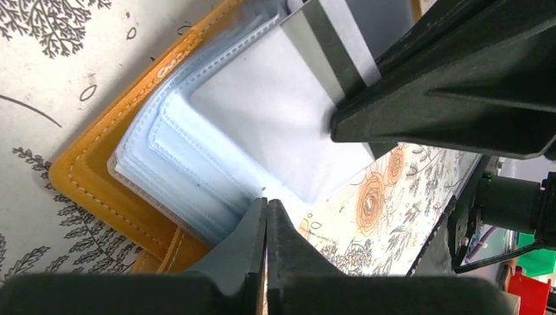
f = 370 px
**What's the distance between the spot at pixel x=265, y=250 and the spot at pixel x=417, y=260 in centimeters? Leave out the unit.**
28.5

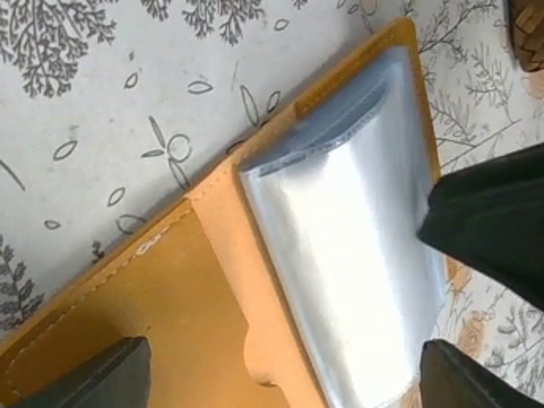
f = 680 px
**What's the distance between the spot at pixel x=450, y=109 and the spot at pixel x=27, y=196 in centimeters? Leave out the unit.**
17.1

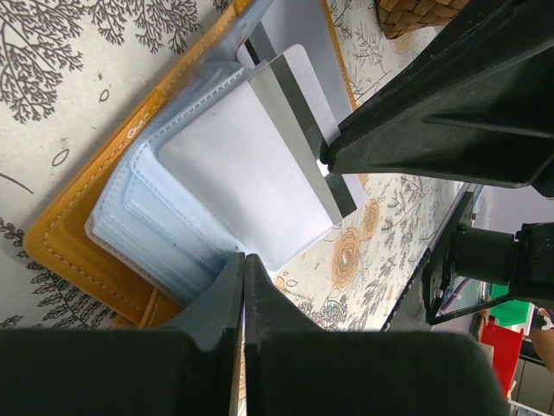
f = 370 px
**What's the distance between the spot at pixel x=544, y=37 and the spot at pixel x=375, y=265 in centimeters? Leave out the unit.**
20.7

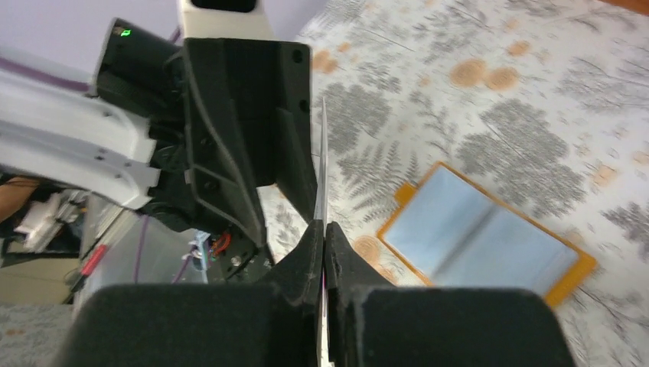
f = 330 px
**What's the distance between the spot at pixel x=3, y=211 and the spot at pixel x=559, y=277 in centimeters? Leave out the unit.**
153.0

